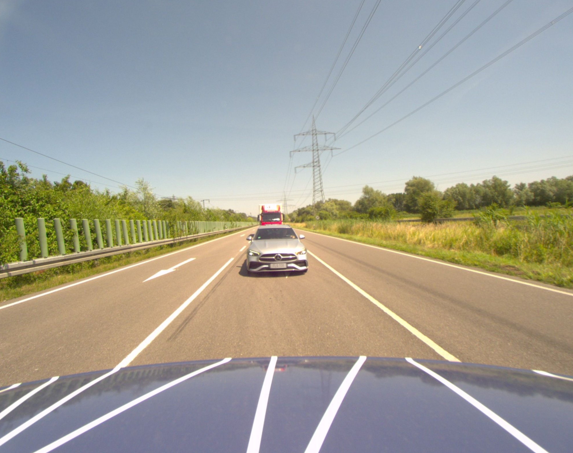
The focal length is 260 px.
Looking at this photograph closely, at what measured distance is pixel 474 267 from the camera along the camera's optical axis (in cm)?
834

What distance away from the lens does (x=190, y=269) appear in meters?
9.73

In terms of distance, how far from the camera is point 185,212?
3222cm

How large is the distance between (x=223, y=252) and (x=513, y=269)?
40.8 feet

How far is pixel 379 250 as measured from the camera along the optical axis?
45.6 feet

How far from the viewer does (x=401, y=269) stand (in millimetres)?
8869

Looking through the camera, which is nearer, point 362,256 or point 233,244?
point 362,256

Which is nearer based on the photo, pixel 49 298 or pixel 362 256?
pixel 49 298

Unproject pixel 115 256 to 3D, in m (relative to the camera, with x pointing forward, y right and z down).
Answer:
(10.75, -7.24, 1.25)

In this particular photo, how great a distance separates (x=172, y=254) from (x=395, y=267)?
470 inches

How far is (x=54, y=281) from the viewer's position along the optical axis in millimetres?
7562

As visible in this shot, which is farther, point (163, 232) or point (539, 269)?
point (163, 232)

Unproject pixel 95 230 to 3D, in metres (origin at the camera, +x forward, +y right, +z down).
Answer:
(12.17, -9.23, 0.19)

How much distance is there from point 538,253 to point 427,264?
2.94 meters

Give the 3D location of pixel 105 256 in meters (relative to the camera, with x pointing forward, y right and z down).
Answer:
(10.12, -7.23, 1.21)

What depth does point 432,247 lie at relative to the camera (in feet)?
45.0

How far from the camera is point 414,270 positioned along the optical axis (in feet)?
28.2

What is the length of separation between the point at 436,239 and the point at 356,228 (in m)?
11.7

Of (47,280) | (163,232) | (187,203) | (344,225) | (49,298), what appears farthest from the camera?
(187,203)

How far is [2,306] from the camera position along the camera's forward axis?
18.7ft

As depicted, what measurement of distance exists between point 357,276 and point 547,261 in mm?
5893

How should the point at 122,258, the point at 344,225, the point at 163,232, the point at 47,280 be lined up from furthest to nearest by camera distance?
the point at 344,225 → the point at 163,232 → the point at 122,258 → the point at 47,280

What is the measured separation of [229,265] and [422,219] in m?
24.7
